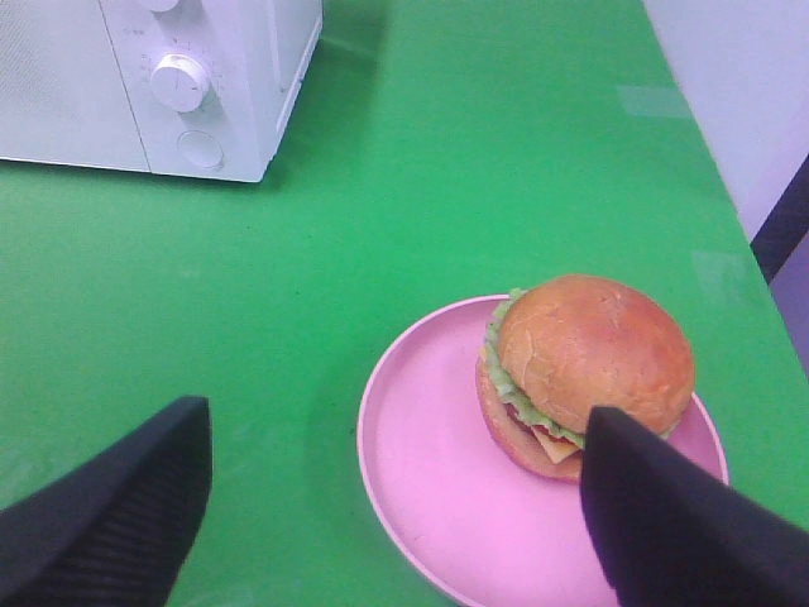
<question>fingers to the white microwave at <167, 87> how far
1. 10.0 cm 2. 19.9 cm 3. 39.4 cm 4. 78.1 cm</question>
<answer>3</answer>
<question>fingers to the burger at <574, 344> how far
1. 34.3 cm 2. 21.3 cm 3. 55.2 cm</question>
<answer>2</answer>
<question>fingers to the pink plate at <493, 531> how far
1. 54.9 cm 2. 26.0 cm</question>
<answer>2</answer>
